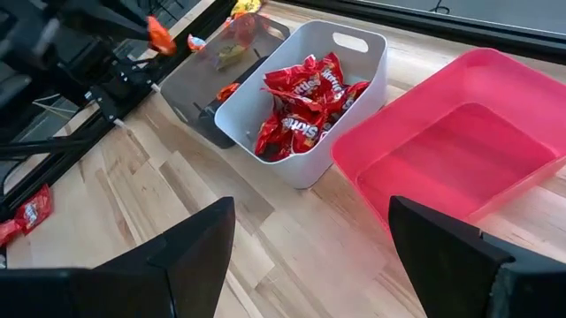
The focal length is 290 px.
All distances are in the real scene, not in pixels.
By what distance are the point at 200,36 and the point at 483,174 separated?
0.613 m

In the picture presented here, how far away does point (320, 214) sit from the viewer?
0.328 m

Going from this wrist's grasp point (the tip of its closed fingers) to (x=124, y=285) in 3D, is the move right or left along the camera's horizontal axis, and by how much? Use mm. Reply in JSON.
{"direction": "left", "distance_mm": 37}

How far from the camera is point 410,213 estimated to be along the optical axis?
90mm

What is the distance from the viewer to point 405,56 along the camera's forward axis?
0.398 m

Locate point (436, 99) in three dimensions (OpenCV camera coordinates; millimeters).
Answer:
(157, -64, 305)

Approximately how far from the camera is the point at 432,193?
0.953 feet

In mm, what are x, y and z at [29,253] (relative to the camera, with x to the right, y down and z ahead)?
(-459, 166, 506)

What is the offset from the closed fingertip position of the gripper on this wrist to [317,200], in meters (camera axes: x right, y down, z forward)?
(0.023, 0.029, 0.230)

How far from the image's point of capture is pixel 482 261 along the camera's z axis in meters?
0.062

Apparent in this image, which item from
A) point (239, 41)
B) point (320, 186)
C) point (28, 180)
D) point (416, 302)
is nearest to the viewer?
point (416, 302)

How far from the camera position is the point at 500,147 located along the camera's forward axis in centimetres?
28.6

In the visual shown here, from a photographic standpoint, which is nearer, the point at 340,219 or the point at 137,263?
the point at 137,263

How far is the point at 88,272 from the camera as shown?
39 mm

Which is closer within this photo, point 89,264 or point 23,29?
point 23,29

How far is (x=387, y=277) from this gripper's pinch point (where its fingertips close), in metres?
0.202

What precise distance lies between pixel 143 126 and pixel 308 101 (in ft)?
1.277

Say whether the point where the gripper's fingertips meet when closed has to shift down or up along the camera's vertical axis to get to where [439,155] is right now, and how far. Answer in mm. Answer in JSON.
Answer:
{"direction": "up", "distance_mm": 23}

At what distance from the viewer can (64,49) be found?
1.637 ft

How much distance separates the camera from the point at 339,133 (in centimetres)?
32.2

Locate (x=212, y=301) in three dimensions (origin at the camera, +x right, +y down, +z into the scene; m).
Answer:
(-0.022, 0.042, 0.084)

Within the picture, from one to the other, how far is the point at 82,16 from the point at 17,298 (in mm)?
363

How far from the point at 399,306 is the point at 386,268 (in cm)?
3.3

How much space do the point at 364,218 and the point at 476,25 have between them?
28.8 cm

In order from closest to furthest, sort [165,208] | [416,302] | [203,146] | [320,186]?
1. [416,302]
2. [320,186]
3. [165,208]
4. [203,146]

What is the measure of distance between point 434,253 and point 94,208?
0.571 m
